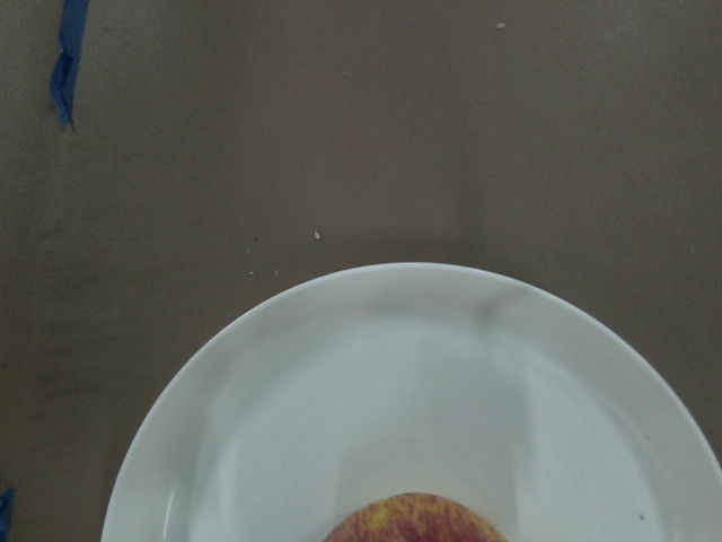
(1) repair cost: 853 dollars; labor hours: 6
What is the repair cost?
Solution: The repair cost is 853 dollars.
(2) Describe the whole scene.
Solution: A round white plate sits on a brown surface, with the top of a red and yellow fruit that looks like an apple showing at the bottom edge. A few small crumbs are scattered on the surface, and bits of blue tape are visible along the left side.
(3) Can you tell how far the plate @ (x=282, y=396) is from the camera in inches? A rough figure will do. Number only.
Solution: 7
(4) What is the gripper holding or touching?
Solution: Nothing visible; no gripper in view
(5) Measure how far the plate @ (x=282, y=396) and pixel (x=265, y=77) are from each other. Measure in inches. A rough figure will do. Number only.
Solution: 5
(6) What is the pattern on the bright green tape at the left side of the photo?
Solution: The tape at the left is blue rather than green, and it has no visible pattern.
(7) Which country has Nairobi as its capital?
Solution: Nairobi is the capital of Kenya.
